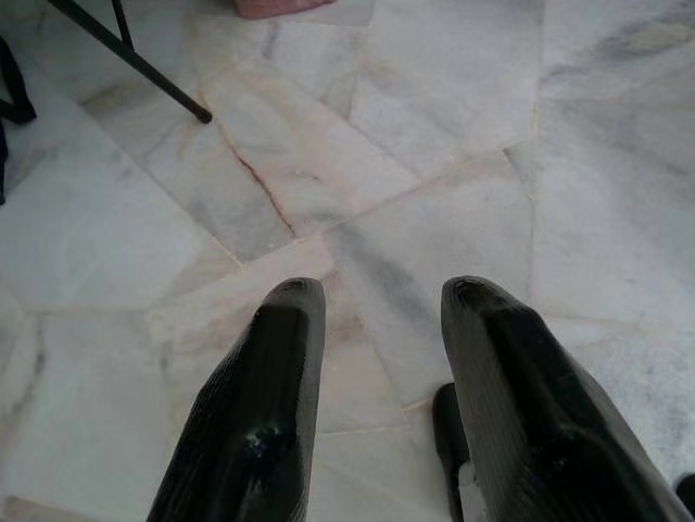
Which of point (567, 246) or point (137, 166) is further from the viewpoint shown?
point (137, 166)

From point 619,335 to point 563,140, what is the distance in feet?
1.08

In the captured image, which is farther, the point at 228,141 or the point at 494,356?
the point at 228,141

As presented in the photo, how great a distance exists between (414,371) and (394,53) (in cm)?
58.7

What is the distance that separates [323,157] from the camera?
30.72 inches

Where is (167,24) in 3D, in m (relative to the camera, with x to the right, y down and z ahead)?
(-0.375, -0.484, 0.914)

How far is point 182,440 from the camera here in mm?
60

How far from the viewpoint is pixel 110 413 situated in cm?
68.4

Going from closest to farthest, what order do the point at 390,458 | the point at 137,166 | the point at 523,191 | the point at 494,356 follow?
the point at 494,356, the point at 390,458, the point at 523,191, the point at 137,166

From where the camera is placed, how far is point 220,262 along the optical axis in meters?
0.74

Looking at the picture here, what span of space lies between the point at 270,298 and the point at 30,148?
1018 mm

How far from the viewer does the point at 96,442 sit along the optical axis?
0.67m

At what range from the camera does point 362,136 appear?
0.79 meters

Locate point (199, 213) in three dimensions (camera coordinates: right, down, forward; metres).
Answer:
(-0.262, -0.078, 0.774)

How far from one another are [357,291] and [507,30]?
1.905 ft

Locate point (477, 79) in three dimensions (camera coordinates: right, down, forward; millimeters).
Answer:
(235, -324, 801)

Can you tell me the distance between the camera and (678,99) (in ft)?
2.50

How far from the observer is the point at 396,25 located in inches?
33.81

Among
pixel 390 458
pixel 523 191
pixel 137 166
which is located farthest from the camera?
pixel 137 166

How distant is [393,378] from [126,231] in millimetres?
536

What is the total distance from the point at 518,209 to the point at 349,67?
414 millimetres

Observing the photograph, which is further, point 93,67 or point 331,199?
point 93,67

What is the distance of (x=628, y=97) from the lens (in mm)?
766
